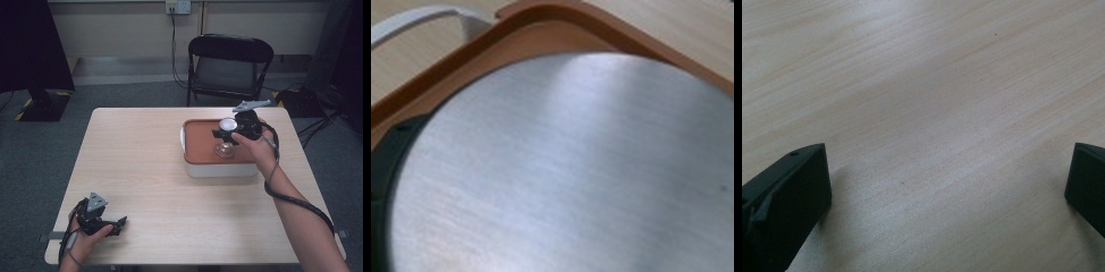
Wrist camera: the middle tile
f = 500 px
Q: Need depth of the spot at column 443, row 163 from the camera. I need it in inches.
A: 2.9 in.
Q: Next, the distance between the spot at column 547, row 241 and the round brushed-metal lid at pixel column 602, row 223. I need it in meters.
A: 0.008 m or so.
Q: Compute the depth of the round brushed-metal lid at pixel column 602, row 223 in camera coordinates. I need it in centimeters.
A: Depth: 6.9 cm.
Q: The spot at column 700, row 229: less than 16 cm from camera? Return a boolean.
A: true
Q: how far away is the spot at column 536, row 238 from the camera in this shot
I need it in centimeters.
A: It's 6.7 cm away.
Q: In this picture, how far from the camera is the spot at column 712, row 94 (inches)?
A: The camera is 3.3 in from the spot at column 712, row 94.
